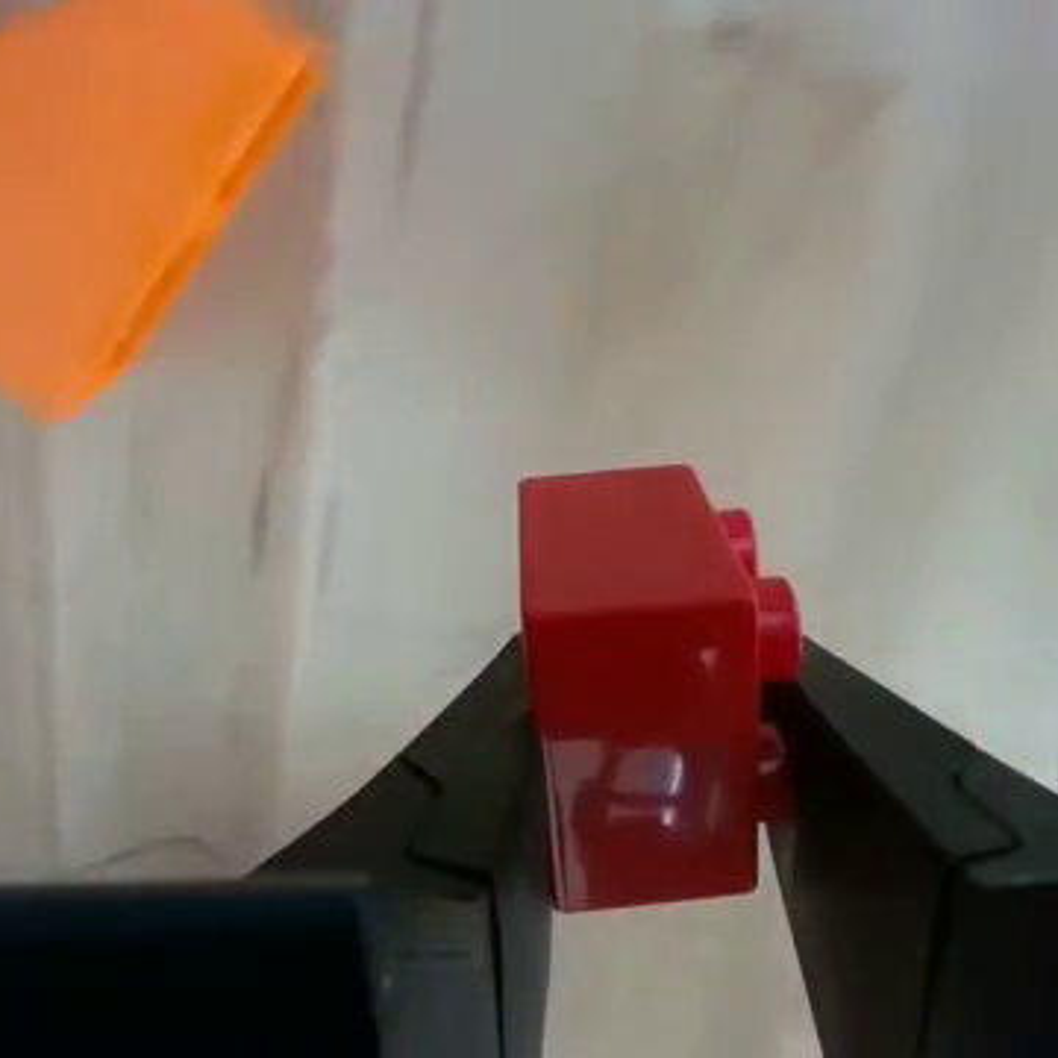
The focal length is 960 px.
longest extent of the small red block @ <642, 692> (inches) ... 1.7
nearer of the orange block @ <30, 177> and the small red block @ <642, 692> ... small red block
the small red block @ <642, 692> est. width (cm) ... 2.0
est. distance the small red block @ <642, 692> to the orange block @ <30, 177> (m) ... 0.104
